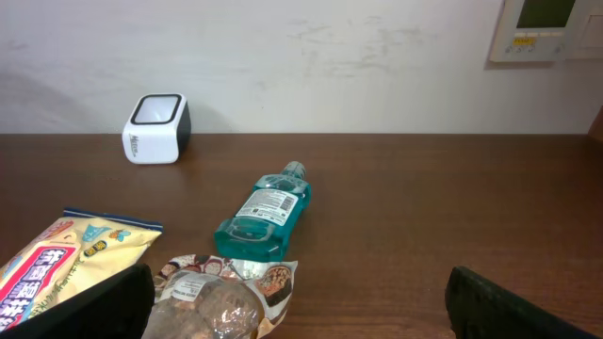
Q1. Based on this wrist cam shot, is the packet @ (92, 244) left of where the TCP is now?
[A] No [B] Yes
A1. [B] Yes

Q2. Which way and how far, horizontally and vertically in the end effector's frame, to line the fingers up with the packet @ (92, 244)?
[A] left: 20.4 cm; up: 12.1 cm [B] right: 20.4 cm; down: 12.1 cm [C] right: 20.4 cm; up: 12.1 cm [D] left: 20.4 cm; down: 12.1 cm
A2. [D] left: 20.4 cm; down: 12.1 cm

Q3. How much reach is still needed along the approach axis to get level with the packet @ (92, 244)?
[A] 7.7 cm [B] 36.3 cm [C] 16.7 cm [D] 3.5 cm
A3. [C] 16.7 cm

